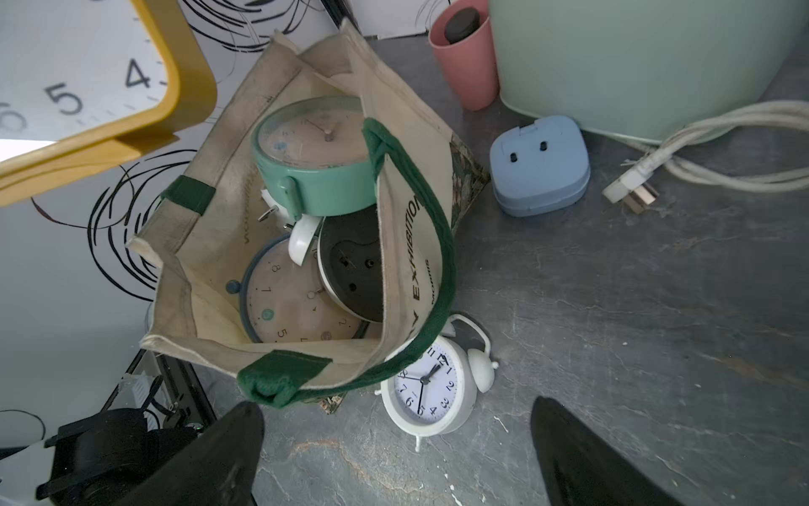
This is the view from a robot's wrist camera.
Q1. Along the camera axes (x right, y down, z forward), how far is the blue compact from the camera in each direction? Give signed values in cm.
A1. (14.8, -8.5, 28.8)

